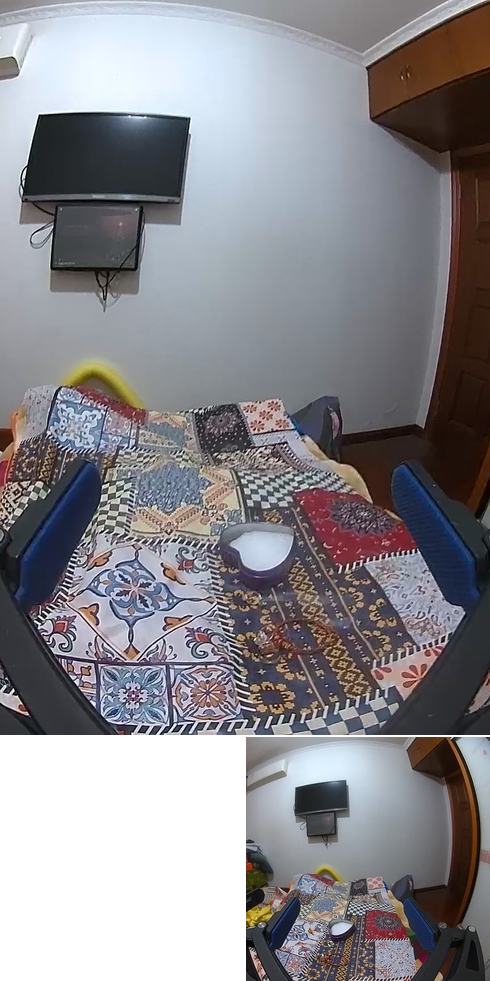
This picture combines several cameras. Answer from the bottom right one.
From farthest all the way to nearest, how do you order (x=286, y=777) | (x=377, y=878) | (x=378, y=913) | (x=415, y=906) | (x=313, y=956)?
(x=286, y=777) > (x=377, y=878) > (x=378, y=913) > (x=313, y=956) > (x=415, y=906)

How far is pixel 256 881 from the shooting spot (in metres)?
1.20

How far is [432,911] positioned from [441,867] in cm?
84.2

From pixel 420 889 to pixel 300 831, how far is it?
6.814 ft

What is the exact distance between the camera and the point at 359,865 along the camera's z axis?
5.564 ft

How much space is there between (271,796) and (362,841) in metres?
1.65

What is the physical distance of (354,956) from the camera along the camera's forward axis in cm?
27.9

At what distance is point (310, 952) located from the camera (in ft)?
0.87

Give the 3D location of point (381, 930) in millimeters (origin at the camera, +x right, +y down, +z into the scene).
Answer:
(57, 262, 399)

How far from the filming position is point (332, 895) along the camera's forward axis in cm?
77.4

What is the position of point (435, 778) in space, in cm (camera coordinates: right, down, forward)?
(125.8, -142.6, 161.3)

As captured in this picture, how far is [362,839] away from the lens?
64.52 inches

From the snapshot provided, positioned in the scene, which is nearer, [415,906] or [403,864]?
[415,906]

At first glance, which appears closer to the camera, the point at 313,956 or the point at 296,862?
the point at 313,956

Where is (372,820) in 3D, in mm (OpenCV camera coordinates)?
(74, -514, 1612)

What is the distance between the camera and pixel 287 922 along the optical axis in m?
0.08

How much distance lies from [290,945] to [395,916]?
1.481 feet

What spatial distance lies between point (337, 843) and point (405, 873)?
42.47 inches

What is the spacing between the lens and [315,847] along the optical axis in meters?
1.57

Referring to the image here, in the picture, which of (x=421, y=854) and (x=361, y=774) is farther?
(x=421, y=854)

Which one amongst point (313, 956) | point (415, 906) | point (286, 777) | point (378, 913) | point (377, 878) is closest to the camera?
point (415, 906)

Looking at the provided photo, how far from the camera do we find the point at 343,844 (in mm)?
1616

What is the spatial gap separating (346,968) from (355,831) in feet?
5.03
